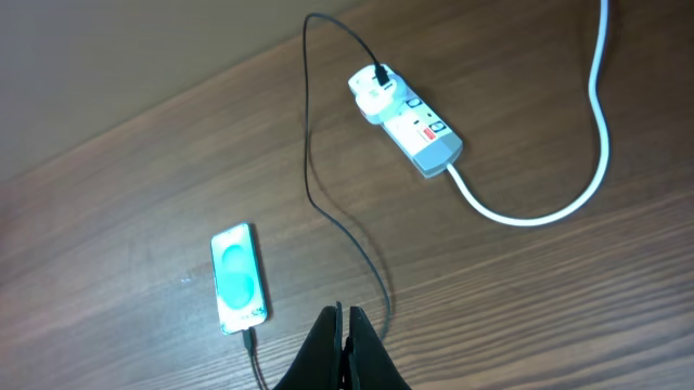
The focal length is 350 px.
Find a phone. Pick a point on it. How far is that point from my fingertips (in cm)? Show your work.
Where the fingertips would meet: at (342, 323), depth: about 9.5 cm
Phone: at (242, 308), depth: about 47.4 cm
Forward = object depth - fingertip depth = 47.4 - 9.5 = 37.9 cm
Right of the fingertips: about -13.7 cm
Down from the fingertips: about 11.9 cm
Straight-line distance = sqrt(forward^2 + right^2 + down^2) = sqrt(37.9^2 + (-13.7)^2 + 11.9^2) = 42.0 cm
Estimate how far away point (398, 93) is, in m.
0.473
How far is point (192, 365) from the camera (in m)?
0.470
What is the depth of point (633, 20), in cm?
46.8
